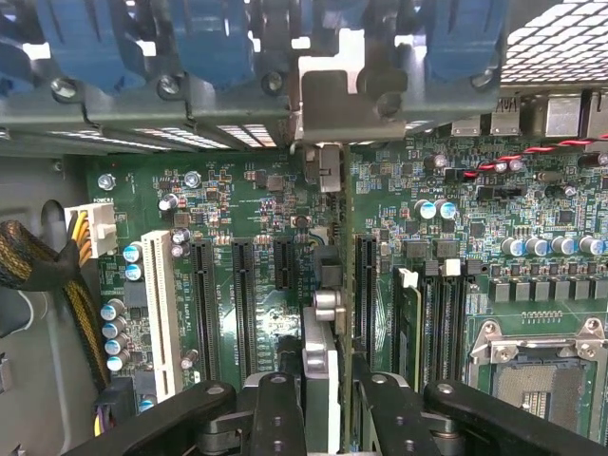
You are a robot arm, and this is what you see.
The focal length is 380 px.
Find the real distance, not the image one, between the gpu at <321, 375> and the motherboard at <237, 200>.
About 9.8 centimetres

The gpu at <321, 375> is less than 9.5 centimetres from camera, true? (yes/no)
No

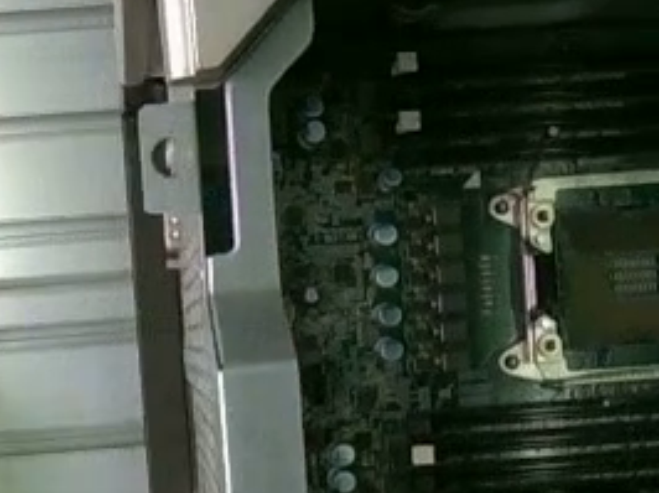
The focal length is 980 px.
Find the real distance, not the image one, between the surface at <360, 174> and the surface at <457, 58>.
About 5.3 centimetres

The surface at <360, 174> is less than 20 centimetres from camera, true? (yes/no)
No

